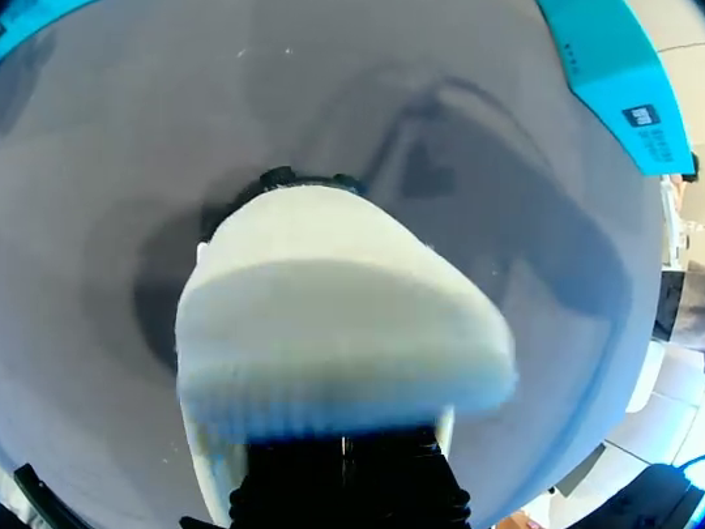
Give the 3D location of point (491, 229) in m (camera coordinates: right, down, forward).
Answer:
(0.093, -0.024, 0.167)

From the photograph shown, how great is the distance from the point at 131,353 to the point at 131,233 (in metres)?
0.068

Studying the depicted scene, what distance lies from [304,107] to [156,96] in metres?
0.090

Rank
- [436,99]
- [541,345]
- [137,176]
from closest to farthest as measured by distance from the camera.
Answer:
[137,176]
[436,99]
[541,345]

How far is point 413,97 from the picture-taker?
14.4 centimetres

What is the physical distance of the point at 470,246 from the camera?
6.42 inches

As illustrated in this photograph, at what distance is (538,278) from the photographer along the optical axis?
7.35 inches

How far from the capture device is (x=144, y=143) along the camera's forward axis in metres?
0.106

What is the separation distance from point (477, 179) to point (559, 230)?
108mm

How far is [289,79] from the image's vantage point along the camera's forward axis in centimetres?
12.4

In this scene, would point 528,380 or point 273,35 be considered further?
point 528,380

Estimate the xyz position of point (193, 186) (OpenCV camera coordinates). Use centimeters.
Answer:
(-7.9, -3.9, 11.7)

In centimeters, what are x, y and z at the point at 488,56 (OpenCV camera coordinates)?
(11.3, -17.2, 15.8)

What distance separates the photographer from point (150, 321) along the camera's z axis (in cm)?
11.6

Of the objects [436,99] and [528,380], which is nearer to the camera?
[436,99]

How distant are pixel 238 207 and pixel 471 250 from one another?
13.9 centimetres

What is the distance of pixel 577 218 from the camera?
7.88 inches

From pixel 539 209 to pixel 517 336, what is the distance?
4.06 inches

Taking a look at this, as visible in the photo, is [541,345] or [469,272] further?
[541,345]

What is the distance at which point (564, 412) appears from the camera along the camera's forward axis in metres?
0.240

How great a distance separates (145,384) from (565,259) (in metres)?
0.337

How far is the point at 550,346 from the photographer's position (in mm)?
203

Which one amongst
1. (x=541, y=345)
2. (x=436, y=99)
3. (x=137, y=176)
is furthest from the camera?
(x=541, y=345)
